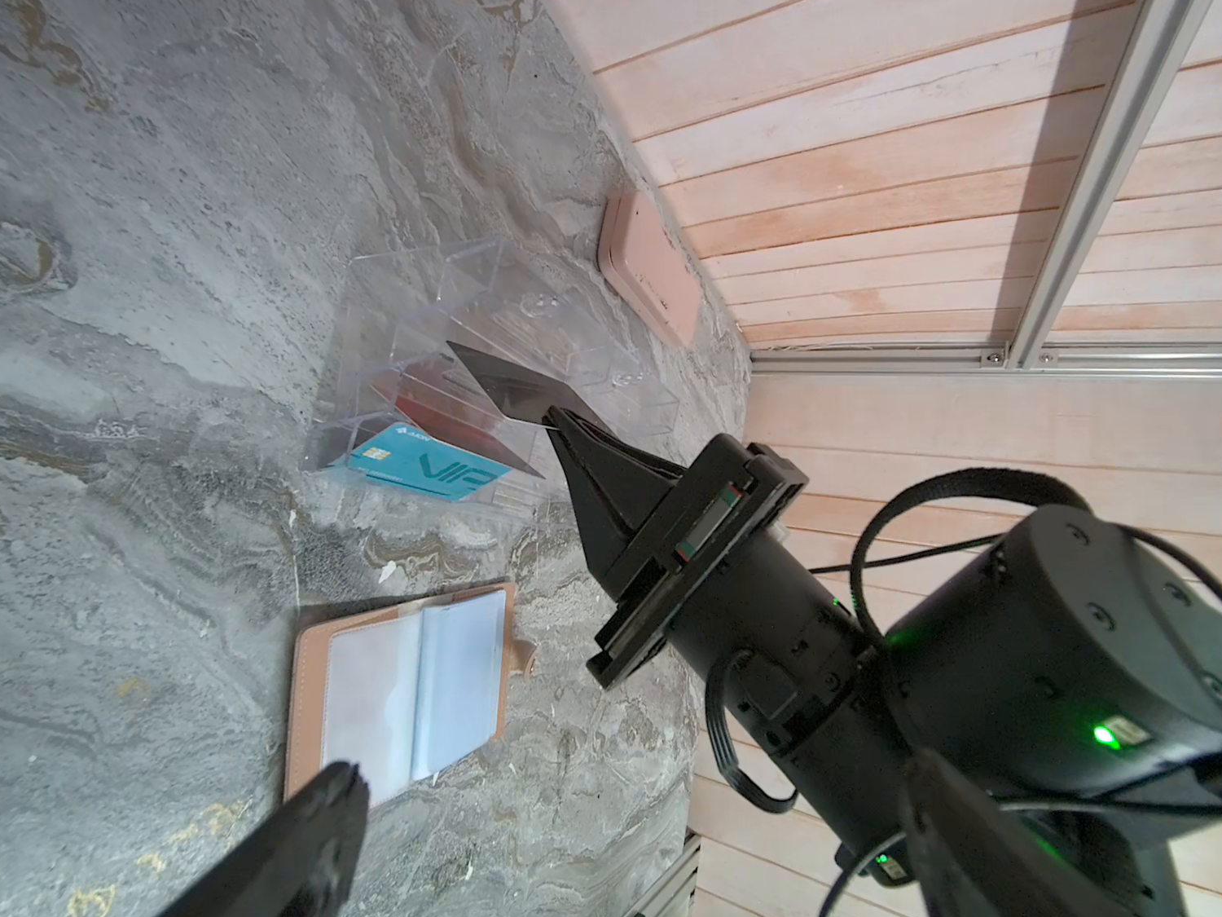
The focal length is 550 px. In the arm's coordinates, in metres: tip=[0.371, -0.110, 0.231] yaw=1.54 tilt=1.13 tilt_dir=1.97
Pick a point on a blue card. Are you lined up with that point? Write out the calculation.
Blue card: at (422, 471)
Going straight down, the gripper lands at: (97, 597)
Offset right in the picture ~ 0.118 m
Offset up in the picture ~ 0.035 m
Picture right, in the arm's axes = (cos(yaw), sin(yaw)) = (cos(1.54), sin(1.54)) = (0.031, 1.000)
Picture up, in the arm's axes = (-sin(yaw), cos(yaw)) = (-1.000, 0.031)
Move = offset right * picture right + offset up * picture up = 0.118 * (0.031, 1.000) + 0.035 * (-1.000, 0.031) = (-0.031, 0.119) m
Goal = tip + move = (0.371, -0.110) + (-0.031, 0.119) = (0.340, 0.009) m
Length of the move = sqrt((-0.031)**2 + 0.119**2) = 0.123 m
Lined up (within 0.02 m)? 0.123 >= 0.02, so no
